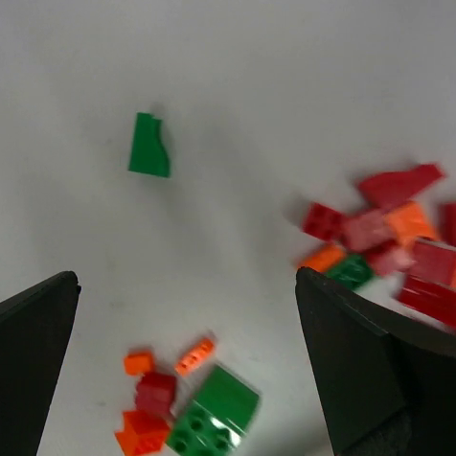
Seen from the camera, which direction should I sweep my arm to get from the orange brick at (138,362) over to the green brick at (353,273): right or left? Right
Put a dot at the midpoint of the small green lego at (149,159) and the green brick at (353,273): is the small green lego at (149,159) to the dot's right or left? Left
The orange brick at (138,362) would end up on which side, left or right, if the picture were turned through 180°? Right
